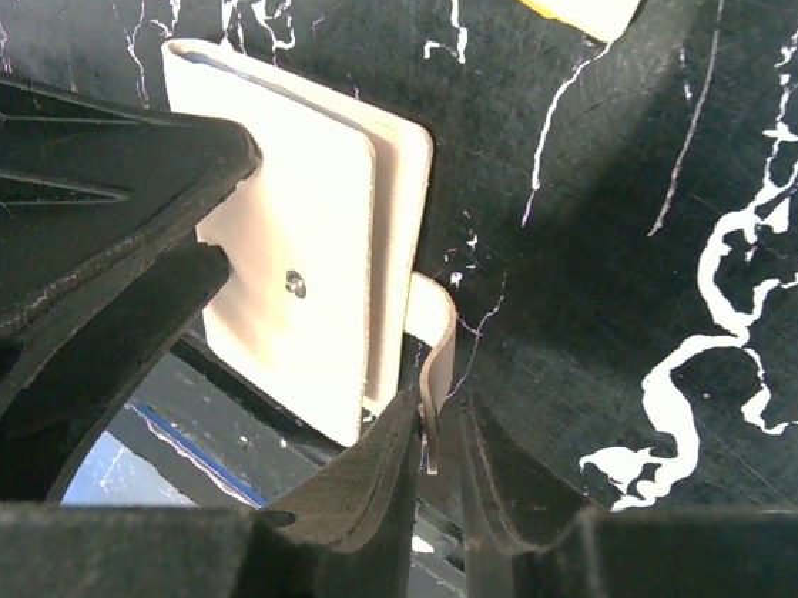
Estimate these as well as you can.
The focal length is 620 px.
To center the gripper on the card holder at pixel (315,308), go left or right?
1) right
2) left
2) left
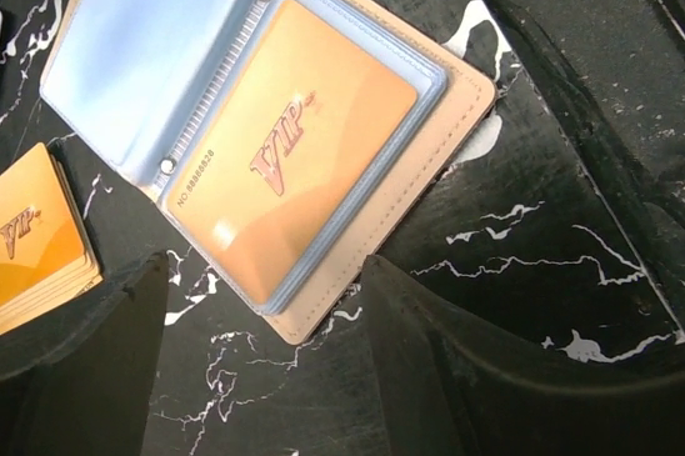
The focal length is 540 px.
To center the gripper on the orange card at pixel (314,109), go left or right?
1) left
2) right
2) right
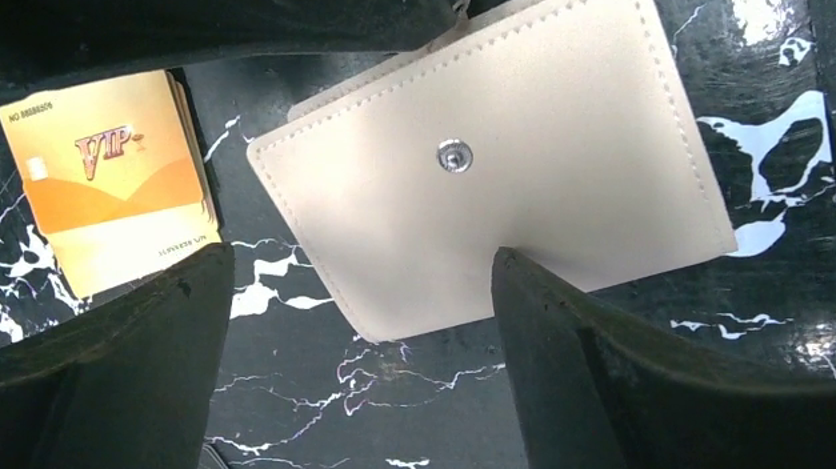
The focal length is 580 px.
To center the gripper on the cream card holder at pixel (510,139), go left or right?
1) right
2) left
1) right
